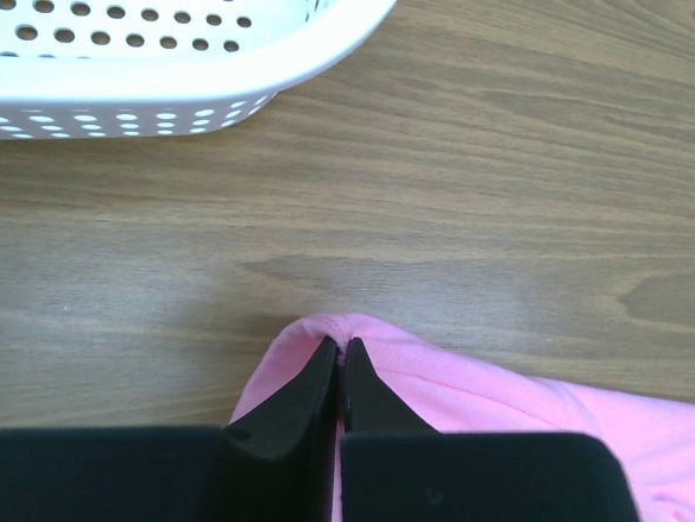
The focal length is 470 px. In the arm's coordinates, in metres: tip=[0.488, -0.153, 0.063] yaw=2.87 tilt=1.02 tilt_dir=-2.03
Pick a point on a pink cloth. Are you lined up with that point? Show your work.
Pink cloth: pixel (676, 448)
Where the gripper would land if lowered straight down: (314, 342)
Gap right in the image ≈ 0.184 m
Gap up in the image ≈ -0.055 m
Image right, in the arm's axes = (cos(yaw), sin(yaw)) = (cos(2.87), sin(2.87)) = (-0.963, 0.268)
Image up, in the arm's axes = (-sin(yaw), cos(yaw)) = (-0.268, -0.963)
Move = gap right × image right + gap up × image up = 0.184 × (-0.963, 0.268) + (-0.055) × (-0.268, -0.963) = (-0.162, 0.102) m
Goal = tip + move = (0.488, -0.153) + (-0.162, 0.102) = (0.326, -0.051) m
Length of the move = √((-0.162)² + 0.102²) = 0.191 m
Lined up (within 0.02 m)? 0.191 ≥ 0.02, so no
